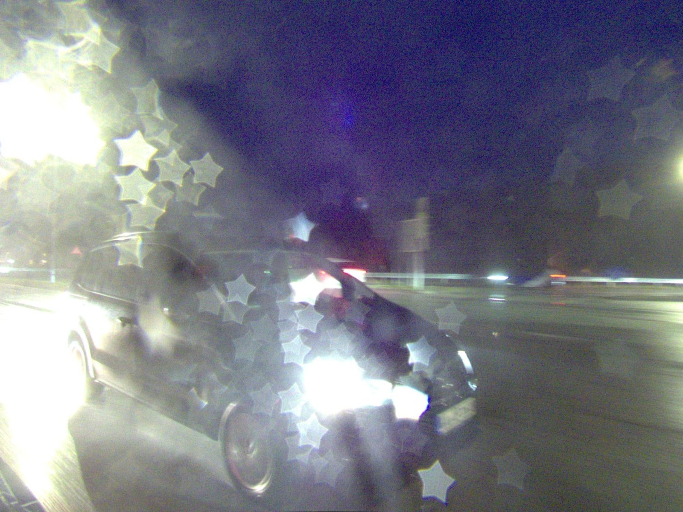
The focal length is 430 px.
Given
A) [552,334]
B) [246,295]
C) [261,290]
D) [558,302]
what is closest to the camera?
[246,295]

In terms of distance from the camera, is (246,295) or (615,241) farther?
(615,241)

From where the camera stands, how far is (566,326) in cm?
923

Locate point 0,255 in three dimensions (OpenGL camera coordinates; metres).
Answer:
(-30.63, 0.03, -37.49)

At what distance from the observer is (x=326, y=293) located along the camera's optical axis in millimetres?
4384

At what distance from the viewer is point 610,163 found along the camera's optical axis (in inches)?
670

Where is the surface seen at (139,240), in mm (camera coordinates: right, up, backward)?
(-1793, 134, -3727)

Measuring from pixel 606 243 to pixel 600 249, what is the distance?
401 mm

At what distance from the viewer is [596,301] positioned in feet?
57.2

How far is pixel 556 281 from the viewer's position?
25.2 metres

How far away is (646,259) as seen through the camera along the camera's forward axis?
16583 mm

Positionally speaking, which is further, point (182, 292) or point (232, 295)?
point (182, 292)

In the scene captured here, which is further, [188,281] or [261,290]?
[188,281]

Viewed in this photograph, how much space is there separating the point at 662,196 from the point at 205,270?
17.7 metres

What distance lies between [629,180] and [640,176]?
1.24ft

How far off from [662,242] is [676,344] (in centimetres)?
1114

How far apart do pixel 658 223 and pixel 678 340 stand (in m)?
10.8

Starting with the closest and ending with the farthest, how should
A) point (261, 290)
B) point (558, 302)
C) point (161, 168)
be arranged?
point (161, 168) < point (261, 290) < point (558, 302)

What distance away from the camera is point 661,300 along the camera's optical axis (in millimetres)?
16665

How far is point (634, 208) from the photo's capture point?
16718 millimetres

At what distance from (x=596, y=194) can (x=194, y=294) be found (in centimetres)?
1718

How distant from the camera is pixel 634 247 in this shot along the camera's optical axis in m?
16.7

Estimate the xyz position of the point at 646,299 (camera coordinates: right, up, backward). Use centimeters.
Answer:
(1158, -160, -1646)
